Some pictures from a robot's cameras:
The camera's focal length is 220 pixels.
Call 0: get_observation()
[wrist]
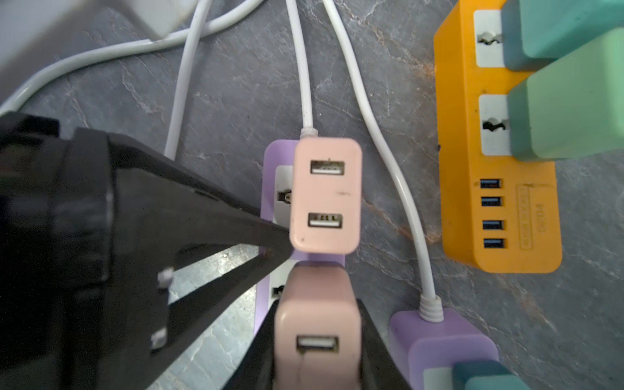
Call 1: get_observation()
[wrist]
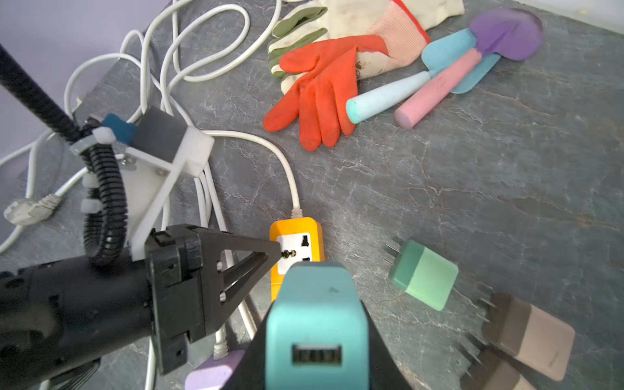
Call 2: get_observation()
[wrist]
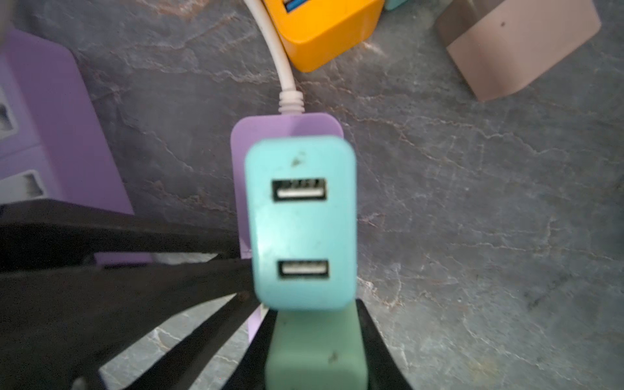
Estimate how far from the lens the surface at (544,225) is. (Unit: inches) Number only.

4.8

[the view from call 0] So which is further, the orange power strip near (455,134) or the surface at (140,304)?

orange power strip near (455,134)

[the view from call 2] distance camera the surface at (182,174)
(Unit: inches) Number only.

5.1

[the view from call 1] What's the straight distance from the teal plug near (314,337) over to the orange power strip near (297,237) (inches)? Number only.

6.3

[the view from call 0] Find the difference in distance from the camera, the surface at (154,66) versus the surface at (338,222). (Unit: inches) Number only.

3.4

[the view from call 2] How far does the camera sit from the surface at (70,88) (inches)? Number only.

4.6

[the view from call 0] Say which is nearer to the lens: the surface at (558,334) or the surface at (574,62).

surface at (574,62)

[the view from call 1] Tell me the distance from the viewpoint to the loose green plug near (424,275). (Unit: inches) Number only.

7.5

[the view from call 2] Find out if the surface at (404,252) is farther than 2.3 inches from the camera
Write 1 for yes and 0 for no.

1

